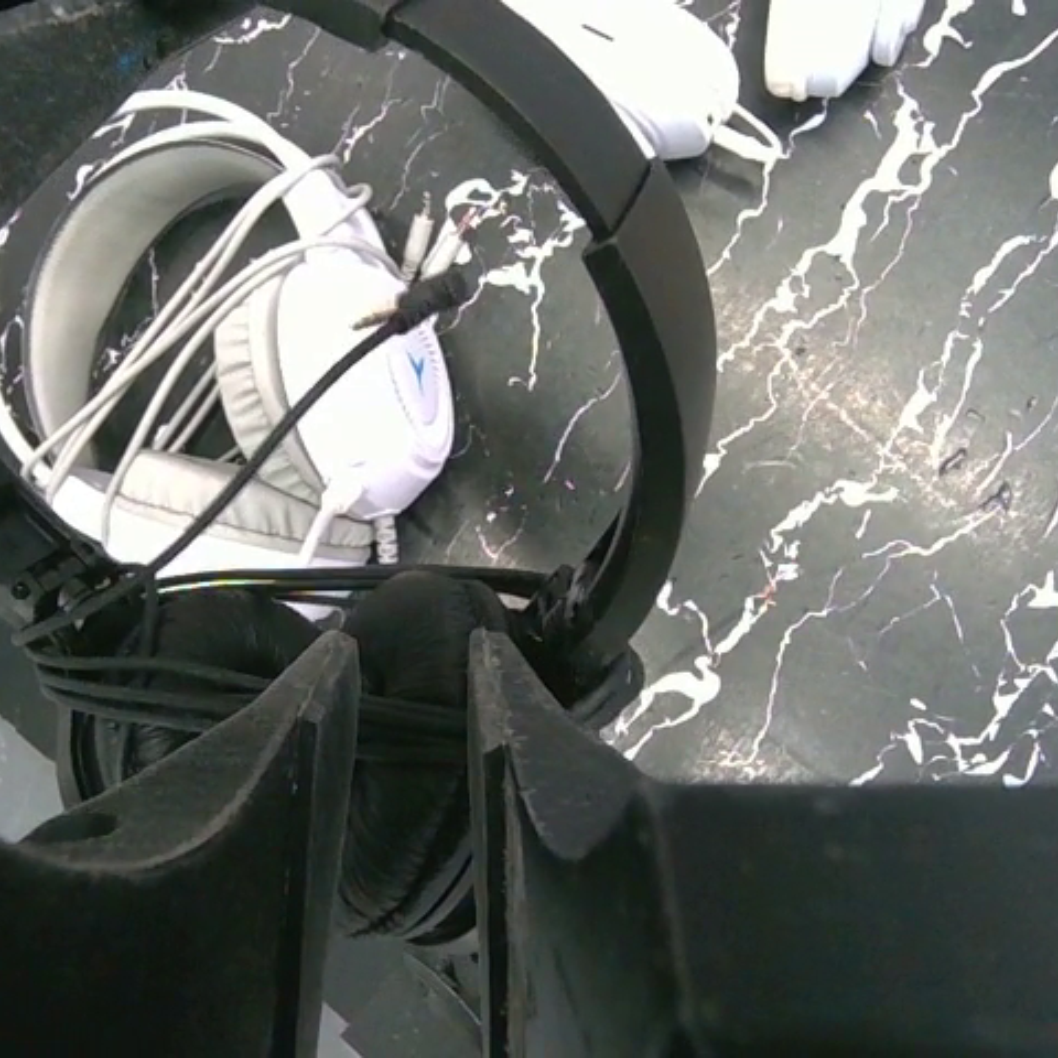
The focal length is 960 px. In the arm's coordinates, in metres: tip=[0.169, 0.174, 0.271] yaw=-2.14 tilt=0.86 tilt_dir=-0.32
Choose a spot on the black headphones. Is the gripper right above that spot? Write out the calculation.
Black headphones: at (212, 627)
Going straight down, the gripper lands at: (437, 637)
Gap right in the picture ≈ -0.055 m
Gap up in the picture ≈ -0.003 m
Picture right, in the arm's axes = (cos(yaw), sin(yaw)) = (cos(-2.14), sin(-2.14)) = (-0.539, -0.842)
Picture up, in the arm's axes = (-sin(yaw), cos(yaw)) = (0.842, -0.539)
Move = gap right × picture right + gap up × picture up = -0.055 × (-0.539, -0.842) + (-0.003) × (0.842, -0.539) = (0.027, 0.048) m
Target = tip + move = (0.169, 0.174) + (0.027, 0.048) = (0.196, 0.222) m
Length of the move = √(0.027² + 0.048²) = 0.055 m
Lined up (within 0.02 m)? 0.055 ≥ 0.02, so no
